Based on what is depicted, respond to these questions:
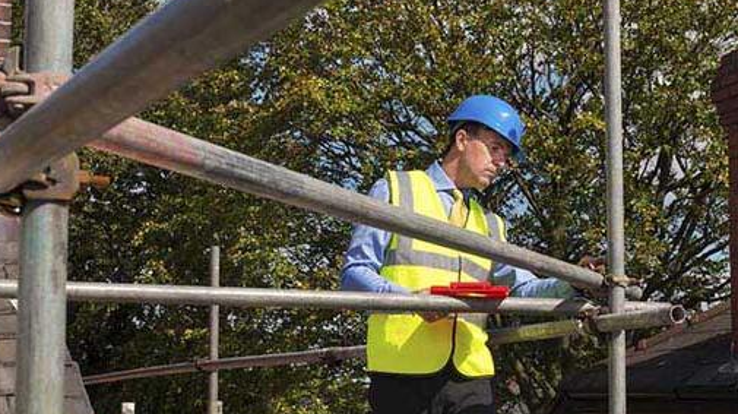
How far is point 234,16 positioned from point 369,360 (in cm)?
329

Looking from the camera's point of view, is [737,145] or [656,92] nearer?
[737,145]

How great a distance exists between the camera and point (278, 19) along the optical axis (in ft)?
3.93

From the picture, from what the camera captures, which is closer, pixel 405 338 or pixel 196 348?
pixel 405 338

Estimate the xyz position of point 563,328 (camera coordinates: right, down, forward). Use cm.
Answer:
(61, 38, 447)

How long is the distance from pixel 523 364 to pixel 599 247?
204cm

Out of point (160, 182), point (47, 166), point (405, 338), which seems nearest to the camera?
point (47, 166)

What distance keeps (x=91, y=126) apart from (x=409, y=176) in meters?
3.08

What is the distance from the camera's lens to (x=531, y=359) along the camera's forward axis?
20.6 m

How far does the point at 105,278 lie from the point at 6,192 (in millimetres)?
25140

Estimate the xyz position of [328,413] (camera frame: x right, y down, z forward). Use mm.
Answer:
(-593, 2985, 20597)

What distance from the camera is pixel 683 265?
20.3m

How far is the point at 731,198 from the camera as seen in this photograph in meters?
10.6

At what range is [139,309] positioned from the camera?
86.0ft

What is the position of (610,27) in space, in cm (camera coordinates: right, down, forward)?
(78, -58, 459)

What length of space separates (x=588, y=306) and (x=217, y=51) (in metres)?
3.16

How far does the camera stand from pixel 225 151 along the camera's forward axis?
2.06 meters

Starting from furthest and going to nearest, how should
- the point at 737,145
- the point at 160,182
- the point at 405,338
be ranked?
1. the point at 160,182
2. the point at 737,145
3. the point at 405,338

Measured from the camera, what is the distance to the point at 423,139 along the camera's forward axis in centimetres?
2089

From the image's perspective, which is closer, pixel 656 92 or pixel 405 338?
pixel 405 338

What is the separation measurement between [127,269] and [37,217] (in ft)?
80.2

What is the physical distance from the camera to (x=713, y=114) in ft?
63.4

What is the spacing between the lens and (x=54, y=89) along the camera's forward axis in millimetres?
1737
